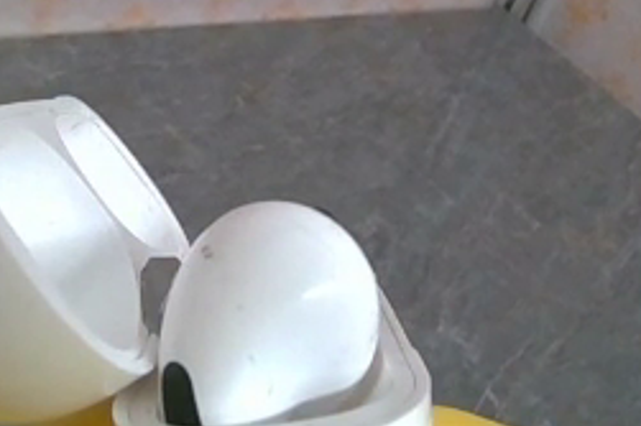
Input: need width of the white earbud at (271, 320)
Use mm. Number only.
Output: 14
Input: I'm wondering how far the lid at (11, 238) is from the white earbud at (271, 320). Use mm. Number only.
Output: 17
